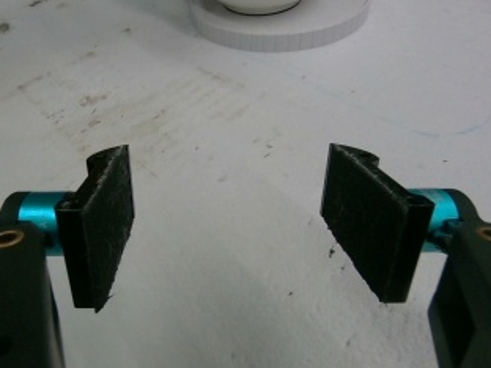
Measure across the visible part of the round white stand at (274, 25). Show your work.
True span ~ 14.2 cm
Edges: (195, 25), (359, 25)
Span in pixels = 359 - 195 = 164 px
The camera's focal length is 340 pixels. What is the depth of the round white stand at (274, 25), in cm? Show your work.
Depth = focal length * true span / span in pixels = 340 * 14.2 / 164 = 29.4 cm
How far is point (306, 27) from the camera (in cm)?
27.7
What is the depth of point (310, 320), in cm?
14.3
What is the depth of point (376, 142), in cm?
20.4
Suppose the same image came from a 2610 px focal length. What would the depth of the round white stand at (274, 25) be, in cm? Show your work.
Depth = focal length * true span / span in pixels = 2610 * 14.2 / 164 = 226.0 cm
